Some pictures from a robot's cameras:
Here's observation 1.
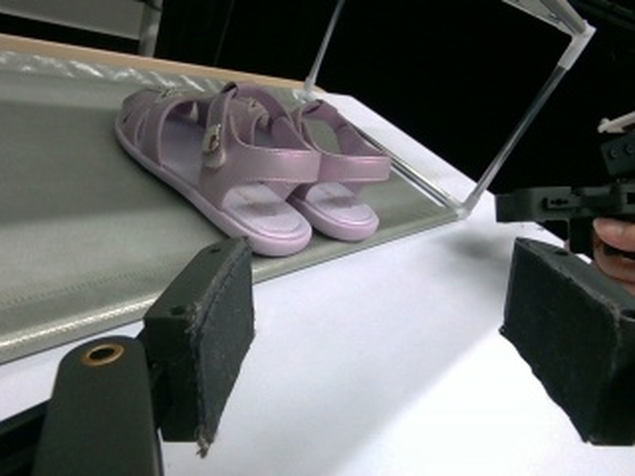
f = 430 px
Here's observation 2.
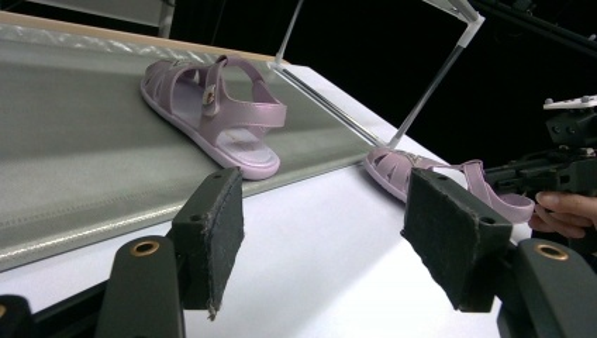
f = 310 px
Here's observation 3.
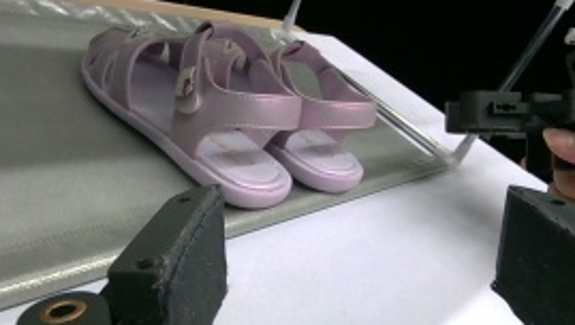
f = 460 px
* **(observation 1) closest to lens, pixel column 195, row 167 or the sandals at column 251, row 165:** The sandals at column 251, row 165
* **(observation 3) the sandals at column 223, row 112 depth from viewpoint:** 23.1 cm
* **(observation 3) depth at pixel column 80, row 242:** 19.4 cm
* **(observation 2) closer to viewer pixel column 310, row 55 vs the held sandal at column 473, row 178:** The held sandal at column 473, row 178
